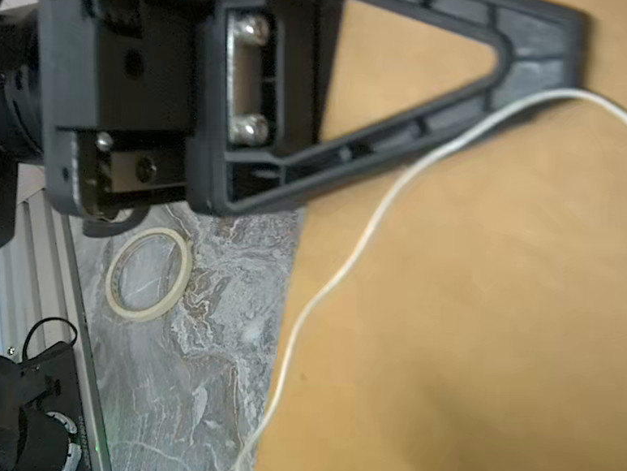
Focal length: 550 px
> what depth is the tape roll at
If something is missing from the image, reply "n/a".
20.7 in
> What distance is the spot at pixel (369, 261) from the camera at?
4.9 in
> Of the spot at pixel (605, 289) and the spot at pixel (400, 446), which has the smaller depth?
the spot at pixel (605, 289)
